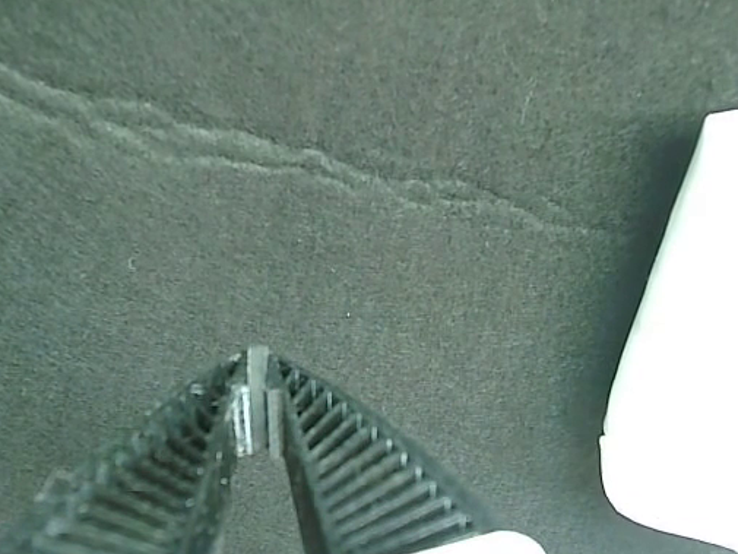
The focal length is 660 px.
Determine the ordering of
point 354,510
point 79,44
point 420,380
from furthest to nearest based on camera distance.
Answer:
point 420,380, point 79,44, point 354,510

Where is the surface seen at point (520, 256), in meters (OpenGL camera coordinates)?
(0.045, 0.006, -0.202)

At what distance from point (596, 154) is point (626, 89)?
1.8cm

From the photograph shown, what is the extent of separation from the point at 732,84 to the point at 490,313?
90mm

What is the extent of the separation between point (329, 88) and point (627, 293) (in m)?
0.114

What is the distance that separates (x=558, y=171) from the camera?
190 millimetres

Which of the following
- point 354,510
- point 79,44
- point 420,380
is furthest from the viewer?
point 420,380

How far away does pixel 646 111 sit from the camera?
18.6 cm

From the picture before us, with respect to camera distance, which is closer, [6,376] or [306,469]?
[306,469]

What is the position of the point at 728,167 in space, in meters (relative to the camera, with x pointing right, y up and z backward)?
(0.099, 0.030, -0.193)

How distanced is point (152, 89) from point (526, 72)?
0.314 feet

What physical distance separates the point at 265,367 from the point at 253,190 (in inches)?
2.57

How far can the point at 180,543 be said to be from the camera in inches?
3.24

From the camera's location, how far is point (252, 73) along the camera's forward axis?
16.5cm

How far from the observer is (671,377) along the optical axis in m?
0.230

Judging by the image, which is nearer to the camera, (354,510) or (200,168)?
(354,510)

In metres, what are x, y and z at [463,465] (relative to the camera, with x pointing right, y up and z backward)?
(0.034, -0.067, -0.240)

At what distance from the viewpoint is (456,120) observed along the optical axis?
7.03 inches

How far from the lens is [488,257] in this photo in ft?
0.657

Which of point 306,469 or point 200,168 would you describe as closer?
point 306,469

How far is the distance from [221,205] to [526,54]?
0.292 ft

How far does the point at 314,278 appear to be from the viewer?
0.641ft

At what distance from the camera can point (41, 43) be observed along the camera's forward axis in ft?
0.510
